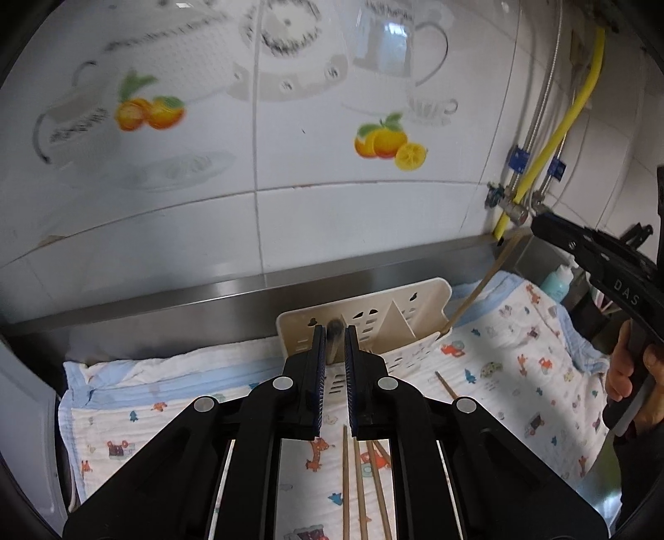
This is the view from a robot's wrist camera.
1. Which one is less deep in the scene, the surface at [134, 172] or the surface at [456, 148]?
surface at [134, 172]
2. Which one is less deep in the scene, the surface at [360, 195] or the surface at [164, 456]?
surface at [164, 456]
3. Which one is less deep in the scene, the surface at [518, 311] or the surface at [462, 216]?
surface at [462, 216]
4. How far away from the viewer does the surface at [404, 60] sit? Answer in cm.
18
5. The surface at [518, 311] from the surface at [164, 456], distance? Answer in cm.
61
